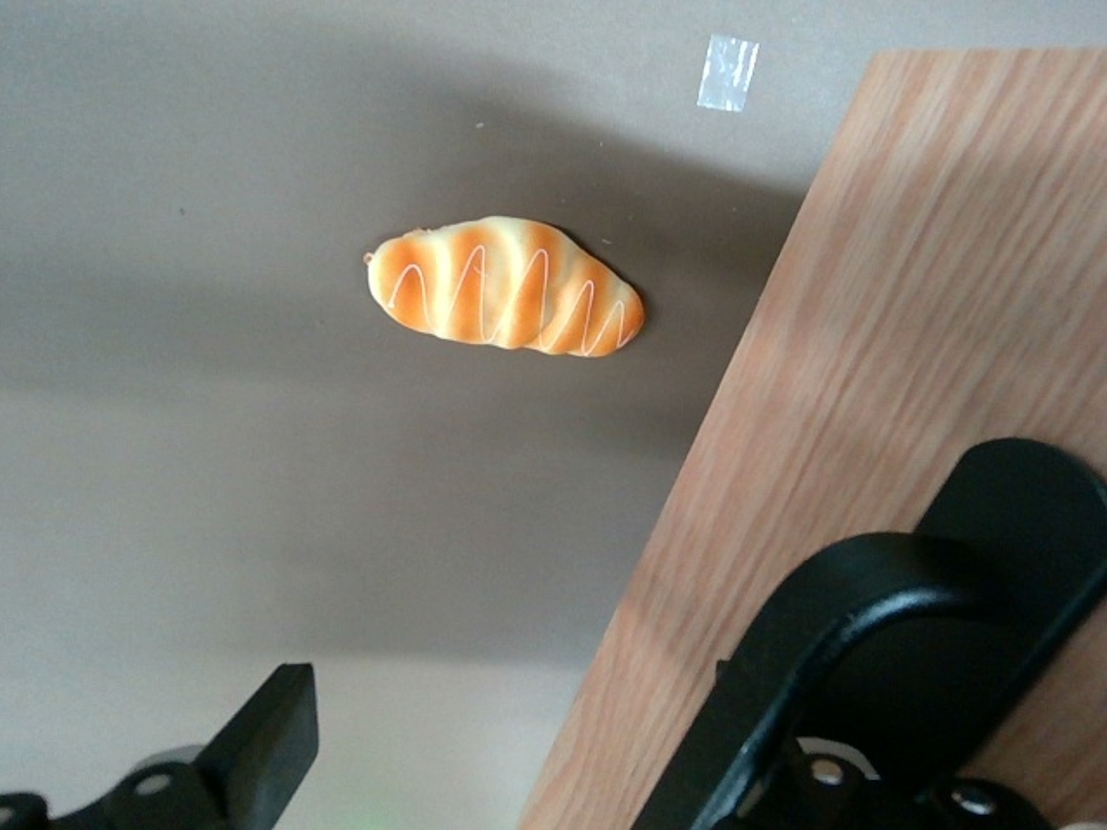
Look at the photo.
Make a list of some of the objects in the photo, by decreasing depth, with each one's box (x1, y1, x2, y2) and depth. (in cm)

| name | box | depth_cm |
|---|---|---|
| clear tape piece | [697, 35, 759, 112] | 31.2 |
| toy bread | [365, 216, 645, 358] | 30.0 |
| wooden board | [522, 50, 1107, 830] | 12.3 |

